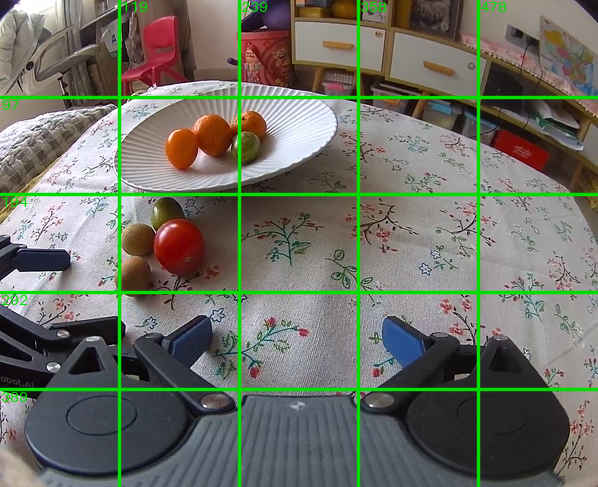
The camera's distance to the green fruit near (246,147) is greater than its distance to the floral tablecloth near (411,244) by 0.034 m.
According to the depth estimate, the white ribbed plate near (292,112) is 0.268 m from the camera.
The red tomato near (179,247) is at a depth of 0.159 m.
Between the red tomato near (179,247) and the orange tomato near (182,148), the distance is 0.110 m.
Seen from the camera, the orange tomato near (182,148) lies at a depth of 0.217 m.
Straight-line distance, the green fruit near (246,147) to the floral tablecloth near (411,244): 0.160 m.
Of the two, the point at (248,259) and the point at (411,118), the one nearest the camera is the point at (248,259).
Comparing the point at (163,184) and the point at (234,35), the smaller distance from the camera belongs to the point at (163,184).
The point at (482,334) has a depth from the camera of 0.148 m.
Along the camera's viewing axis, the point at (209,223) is 0.207 m out.
